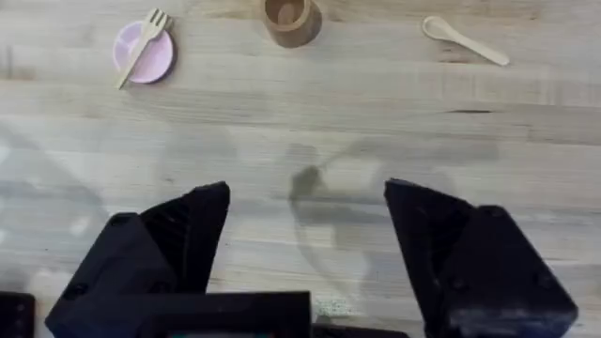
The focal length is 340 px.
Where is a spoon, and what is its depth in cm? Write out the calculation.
Pixel: (437, 28)
Edge pixels: (424, 21), (507, 63)
Span in the image = sqrt((507 - 424)**2 + (63 - 21)**2) = 93 px
Actual span ~ 11.0 cm
Depth = focal length * actual span / span in the image = 340 * 11.0 / 93 = 40.2 cm
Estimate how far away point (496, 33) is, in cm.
41.4
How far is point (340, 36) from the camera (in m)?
0.43
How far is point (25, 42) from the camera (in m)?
0.46
